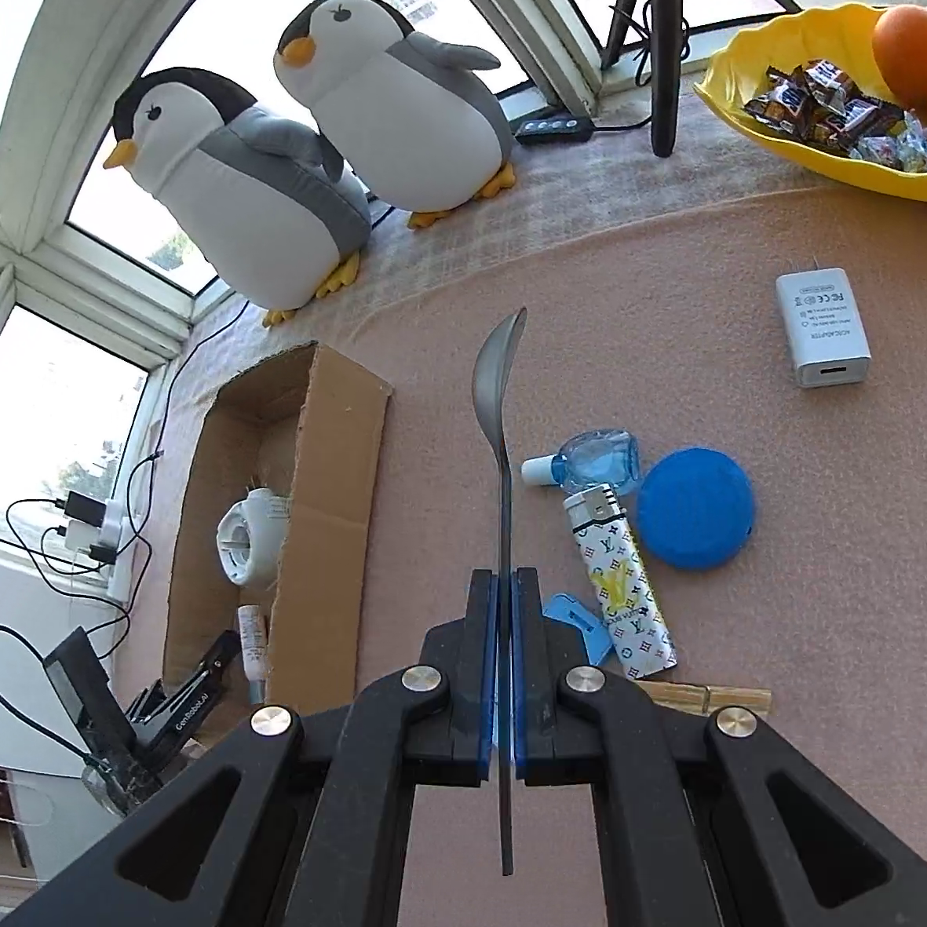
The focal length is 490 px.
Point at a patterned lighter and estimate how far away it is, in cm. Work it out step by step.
Location: (599, 523)
Edge pixels: (596, 590), (645, 572)
Size in pixels = √((645 - 596)² + (590 - 572)²) = 52 px
True size ≈ 2.1 cm
Distance = focal length · true size / size in pixels = 490 · 2.1 / 52 = 19.8 cm
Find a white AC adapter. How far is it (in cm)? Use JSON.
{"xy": [830, 349], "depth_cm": 15.8}
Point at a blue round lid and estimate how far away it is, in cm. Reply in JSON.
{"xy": [695, 501], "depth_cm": 18.0}
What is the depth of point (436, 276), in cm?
34.1
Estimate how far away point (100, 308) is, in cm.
54.2
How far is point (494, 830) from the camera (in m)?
0.184
